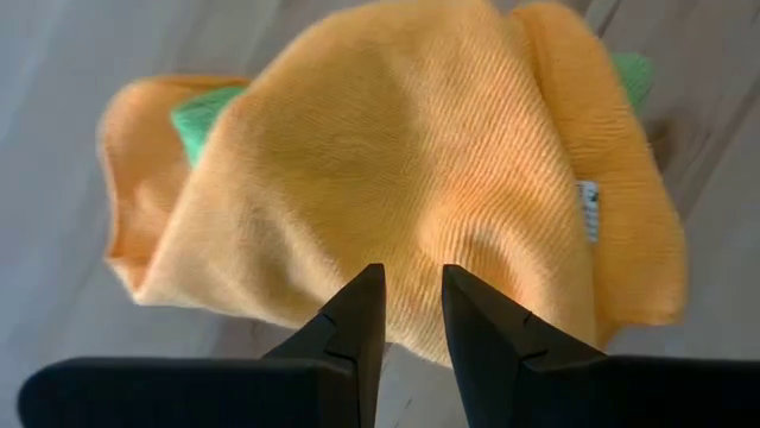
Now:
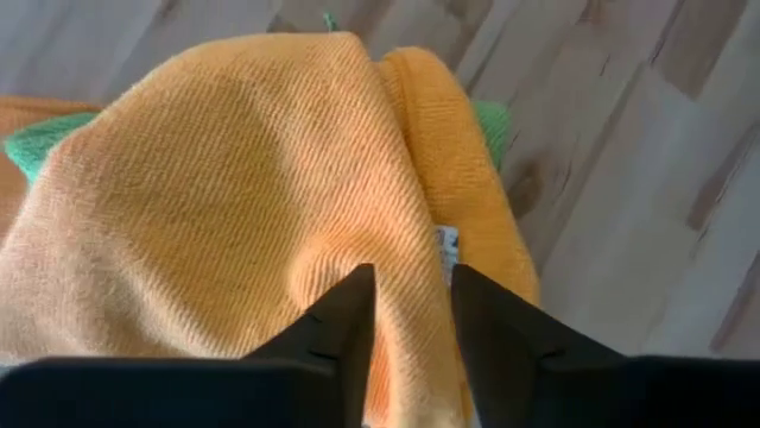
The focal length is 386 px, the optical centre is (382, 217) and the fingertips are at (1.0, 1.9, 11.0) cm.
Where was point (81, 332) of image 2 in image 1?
[241, 275]
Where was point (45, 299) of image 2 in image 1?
[213, 245]
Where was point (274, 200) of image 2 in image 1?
[408, 157]
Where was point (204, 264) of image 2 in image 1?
[345, 217]
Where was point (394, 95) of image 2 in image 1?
[527, 48]
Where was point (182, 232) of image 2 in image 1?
[326, 187]
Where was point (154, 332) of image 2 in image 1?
[300, 279]
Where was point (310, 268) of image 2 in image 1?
[444, 221]
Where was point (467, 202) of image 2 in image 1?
[607, 156]
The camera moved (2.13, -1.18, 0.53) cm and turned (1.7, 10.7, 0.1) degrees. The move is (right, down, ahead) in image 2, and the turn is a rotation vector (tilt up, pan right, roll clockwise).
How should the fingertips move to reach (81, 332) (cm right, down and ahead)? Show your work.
Match in image 1: (241, 275)
Lens distortion: small
With the camera's turn undone = (241, 275) rotated by (-1.7, -10.7, -0.1) degrees = (151, 293)
Shift in x = 151 - 81 = 70 px
Pixels from centre = 151 - 382 = -231 px
Depth = (focal length * move right - pixels from centre * move ahead) / shift = (386 * 2.13 - (-231) * 0.53) / 70 = (822.18 - (-122.43)) / 70 = 944.61 / 70 = 13.5 cm
Right of the camera: about -10.7 cm
Down from the camera: about 4.1 cm
From the fingertips = (right, down, depth) - fingertips = (-10.7, 4.1, 13.5) - (1.0, 1.9, 11.0) = (-11.7, 2.2, 2.5) cm
If I closed now, would that point be between the fingertips? no
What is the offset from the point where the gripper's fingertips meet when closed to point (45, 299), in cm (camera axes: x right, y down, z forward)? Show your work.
Match in image 1: (213, 245)
Lens distortion: small
With the camera's turn undone = (213, 245) rotated by (-1.7, -10.7, -0.1) degrees = (118, 261)
Shift in x = 118 - 45 = 73 px
Pixels from centre = 118 - 382 = -264 px
Depth = (focal length * move right - pixels from centre * move ahead) / shift = (386 * 2.13 - (-264) * 0.53) / 73 = (822.18 - (-139.92)) / 73 = 962.1 / 73 = 13.2 cm
Right of the camera: about -11.7 cm
Down from the camera: about 2.8 cm
From the fingertips = (right, down, depth) - fingertips = (-11.7, 2.8, 13.2) - (1.0, 1.9, 11.0) = (-12.7, 0.9, 2.2) cm
If I closed now, would that point be between the fingertips? no
